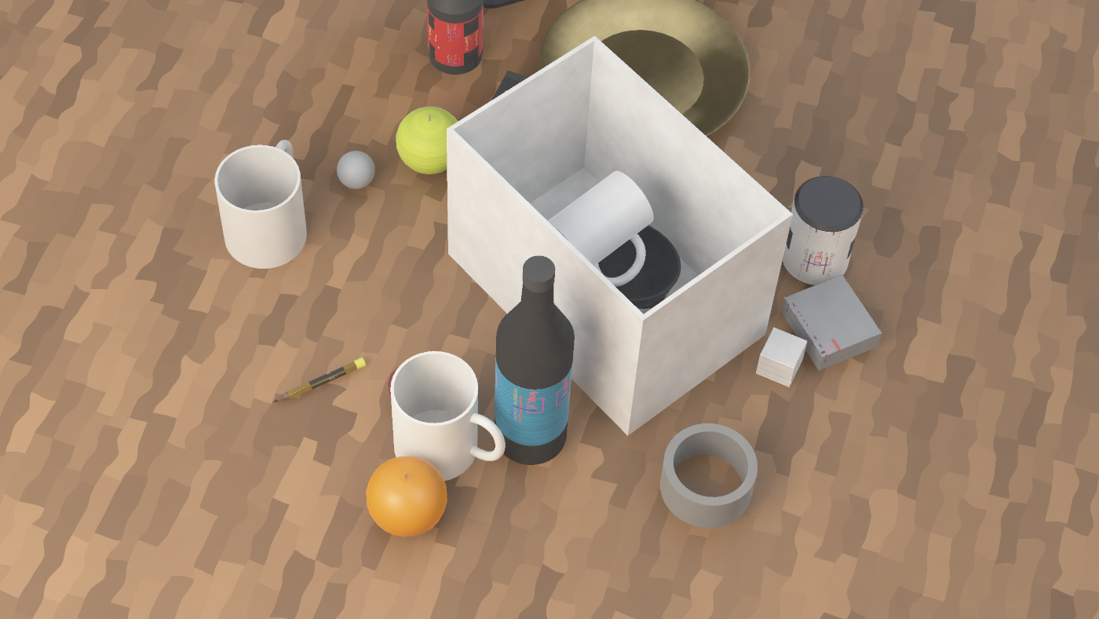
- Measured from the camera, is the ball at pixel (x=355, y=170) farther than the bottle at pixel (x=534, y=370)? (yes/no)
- Yes
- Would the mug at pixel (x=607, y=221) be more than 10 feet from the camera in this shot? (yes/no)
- No
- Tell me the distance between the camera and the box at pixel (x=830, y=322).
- 7.1 feet
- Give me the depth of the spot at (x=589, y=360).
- 6.8 feet
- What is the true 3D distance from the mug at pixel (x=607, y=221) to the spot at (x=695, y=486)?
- 0.9 feet
